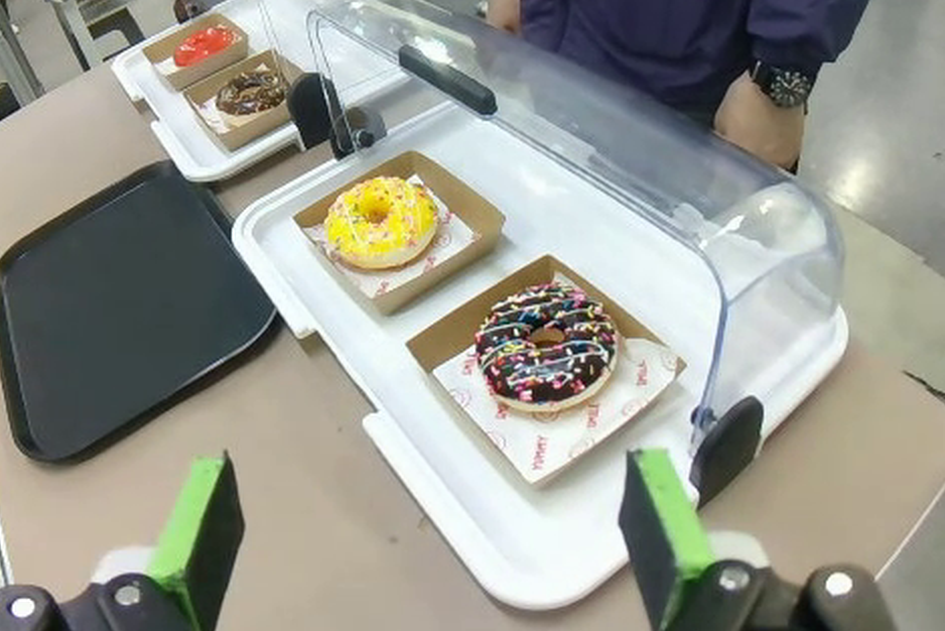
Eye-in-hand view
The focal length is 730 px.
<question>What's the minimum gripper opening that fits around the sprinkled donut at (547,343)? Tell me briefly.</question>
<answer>8.8 centimetres or so.</answer>
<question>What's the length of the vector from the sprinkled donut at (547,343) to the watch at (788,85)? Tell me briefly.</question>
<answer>Looks like 36.8 centimetres.</answer>
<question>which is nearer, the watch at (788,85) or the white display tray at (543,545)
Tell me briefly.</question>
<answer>Looks like the white display tray.</answer>
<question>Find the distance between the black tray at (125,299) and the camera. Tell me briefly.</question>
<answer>That's 64.8 centimetres.</answer>
